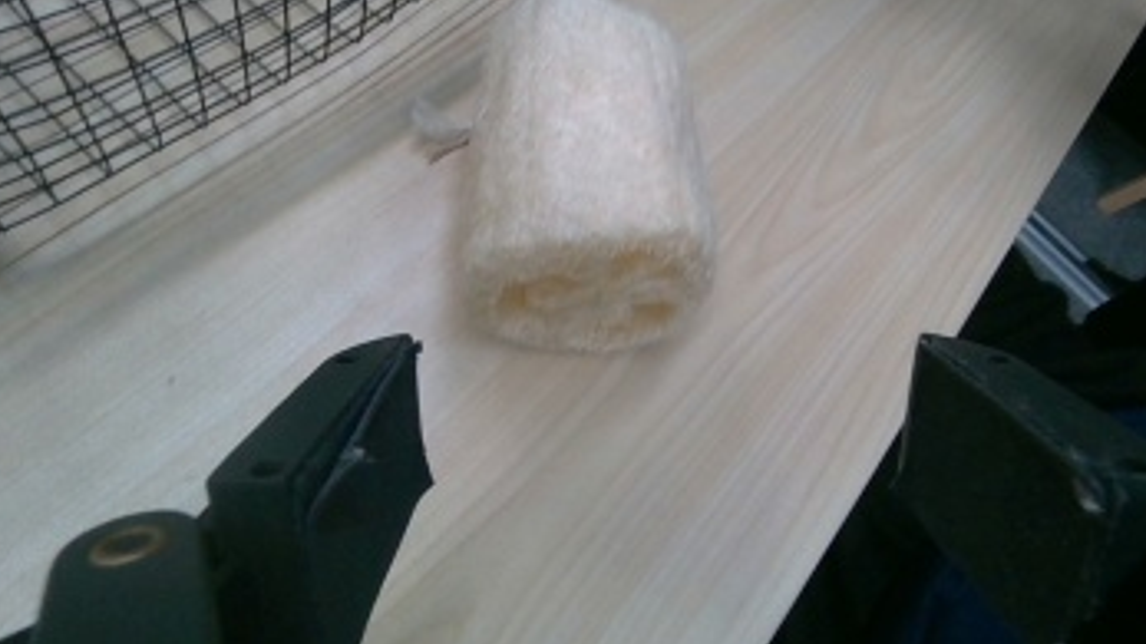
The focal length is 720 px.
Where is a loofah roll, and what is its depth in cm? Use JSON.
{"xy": [586, 239], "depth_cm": 15.1}
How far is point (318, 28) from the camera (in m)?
0.217
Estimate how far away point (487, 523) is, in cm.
18.3
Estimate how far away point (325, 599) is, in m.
0.069
